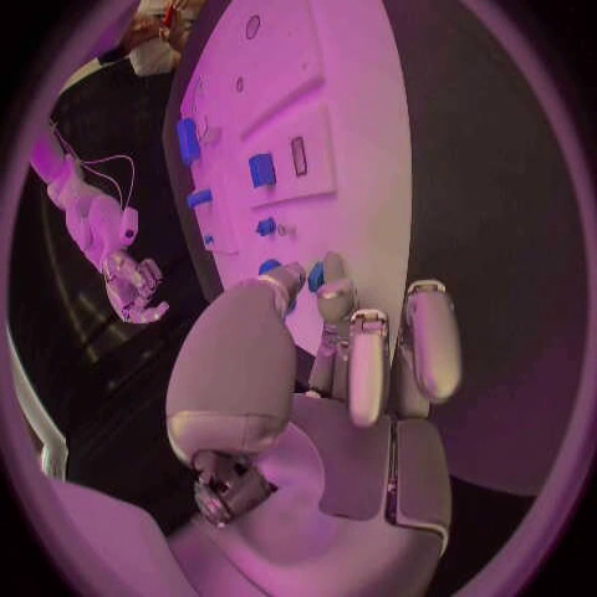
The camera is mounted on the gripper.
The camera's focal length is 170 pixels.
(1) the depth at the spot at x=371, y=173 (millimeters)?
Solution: 91 mm.
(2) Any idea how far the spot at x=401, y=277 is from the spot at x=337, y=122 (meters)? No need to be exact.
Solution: 0.10 m
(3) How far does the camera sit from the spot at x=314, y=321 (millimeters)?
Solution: Estimated at 199 mm.
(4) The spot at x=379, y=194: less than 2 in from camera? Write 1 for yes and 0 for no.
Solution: 0
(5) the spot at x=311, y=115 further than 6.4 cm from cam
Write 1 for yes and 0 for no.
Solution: 1
